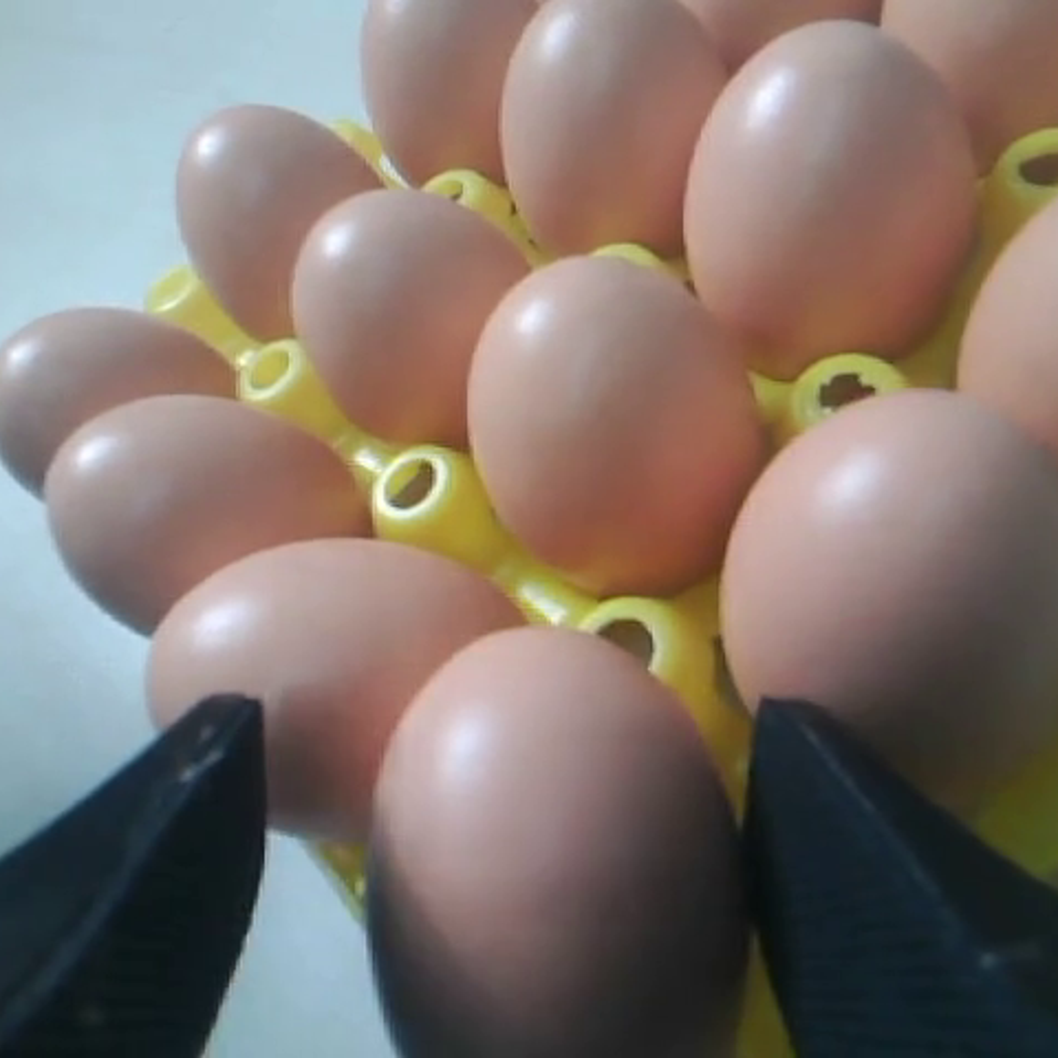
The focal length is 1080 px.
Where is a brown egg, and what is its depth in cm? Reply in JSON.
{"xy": [554, 891], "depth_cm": 9.8}
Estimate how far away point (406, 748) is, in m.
0.113
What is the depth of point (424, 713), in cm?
11.4
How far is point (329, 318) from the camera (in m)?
0.177
